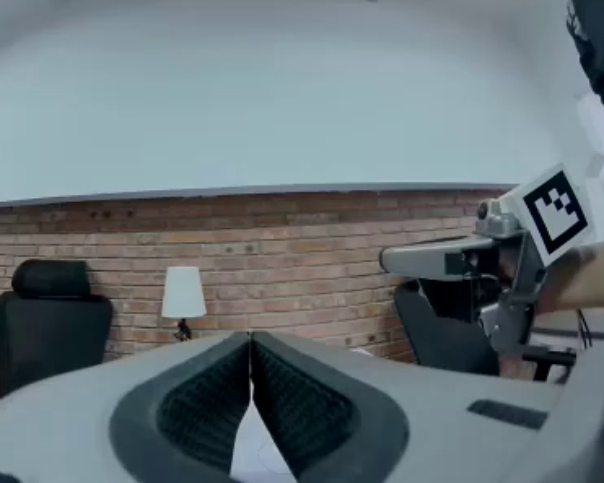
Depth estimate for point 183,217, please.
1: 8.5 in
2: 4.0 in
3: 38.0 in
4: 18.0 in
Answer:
3
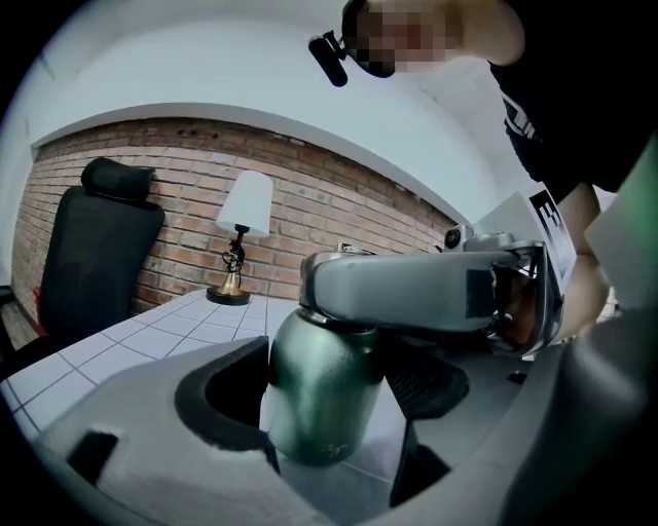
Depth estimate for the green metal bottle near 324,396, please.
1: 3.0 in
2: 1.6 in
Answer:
1
